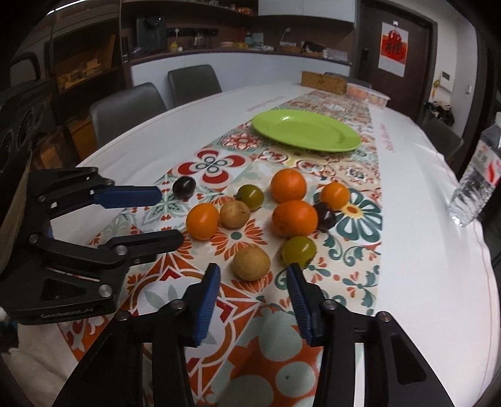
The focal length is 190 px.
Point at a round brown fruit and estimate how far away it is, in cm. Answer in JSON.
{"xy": [251, 263], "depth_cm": 13.5}
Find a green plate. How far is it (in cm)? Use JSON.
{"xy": [301, 129], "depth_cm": 35.6}
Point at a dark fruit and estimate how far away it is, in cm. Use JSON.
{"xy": [183, 188], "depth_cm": 20.2}
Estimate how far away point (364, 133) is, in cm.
39.6
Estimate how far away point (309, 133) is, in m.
0.34
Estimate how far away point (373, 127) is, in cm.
44.8
